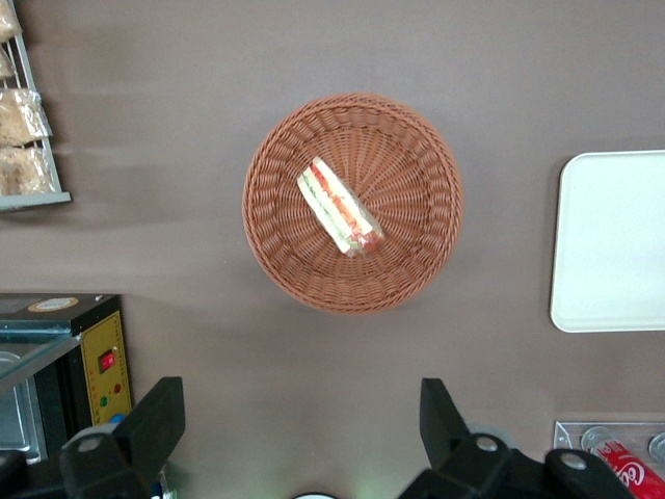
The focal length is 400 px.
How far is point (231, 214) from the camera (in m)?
0.600
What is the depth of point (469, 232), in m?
0.593
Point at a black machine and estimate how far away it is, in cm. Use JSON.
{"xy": [62, 355], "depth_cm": 51.0}
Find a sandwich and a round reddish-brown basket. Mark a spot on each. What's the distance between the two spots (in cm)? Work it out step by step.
Sandwich: at (340, 208), depth ≈ 48.7 cm
Round reddish-brown basket: at (278, 261), depth ≈ 57.4 cm
Gap across the image ≈ 10.8 cm
Depth gap = 57.4 - 48.7 = 8.7 cm
Total distance = √(gap across the image² + depth gap²) = √(10.8² + 8.7²) = 13.9 cm
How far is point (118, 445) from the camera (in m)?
0.109
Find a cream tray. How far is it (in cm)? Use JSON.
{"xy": [613, 239], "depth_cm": 58.4}
